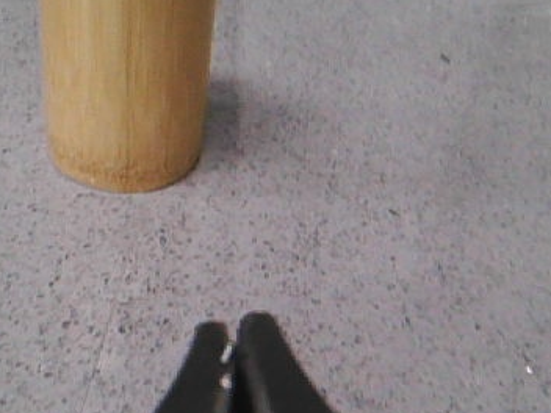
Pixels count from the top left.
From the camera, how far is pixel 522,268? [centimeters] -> 37.2
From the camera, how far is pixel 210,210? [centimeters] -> 37.0
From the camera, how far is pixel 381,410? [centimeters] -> 29.8
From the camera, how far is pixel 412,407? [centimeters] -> 30.1
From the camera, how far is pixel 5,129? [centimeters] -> 39.3
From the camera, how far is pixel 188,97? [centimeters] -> 35.5
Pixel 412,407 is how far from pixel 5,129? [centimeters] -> 24.3
